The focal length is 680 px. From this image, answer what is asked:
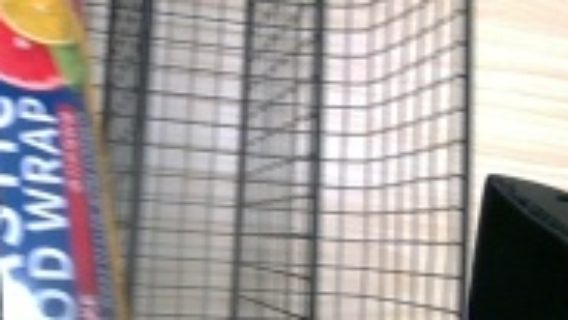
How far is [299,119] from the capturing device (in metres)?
0.368

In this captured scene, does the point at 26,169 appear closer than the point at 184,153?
Yes

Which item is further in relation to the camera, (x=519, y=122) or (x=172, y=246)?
(x=519, y=122)

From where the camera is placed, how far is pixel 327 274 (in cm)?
36.7

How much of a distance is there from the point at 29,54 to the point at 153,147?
0.157 m

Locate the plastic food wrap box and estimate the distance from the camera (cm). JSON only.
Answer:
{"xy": [23, 187], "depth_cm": 16.0}

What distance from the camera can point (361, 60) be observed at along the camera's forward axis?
38.5 centimetres

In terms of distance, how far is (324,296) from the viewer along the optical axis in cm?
36.6

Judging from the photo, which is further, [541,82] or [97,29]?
[541,82]

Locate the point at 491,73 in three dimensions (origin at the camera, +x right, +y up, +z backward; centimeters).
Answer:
(11.7, 5.0, -41.6)

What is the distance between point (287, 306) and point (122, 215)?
0.099 metres

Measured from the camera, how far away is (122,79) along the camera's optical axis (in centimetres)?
33.5

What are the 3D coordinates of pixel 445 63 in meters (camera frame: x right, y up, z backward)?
(0.089, 0.054, -0.405)

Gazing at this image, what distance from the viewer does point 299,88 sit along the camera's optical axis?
1.211ft

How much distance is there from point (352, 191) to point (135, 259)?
0.123 meters

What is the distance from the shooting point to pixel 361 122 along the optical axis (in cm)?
38.1

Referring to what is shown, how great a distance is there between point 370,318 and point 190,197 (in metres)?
0.119

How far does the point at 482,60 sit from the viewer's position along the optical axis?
1.359 feet
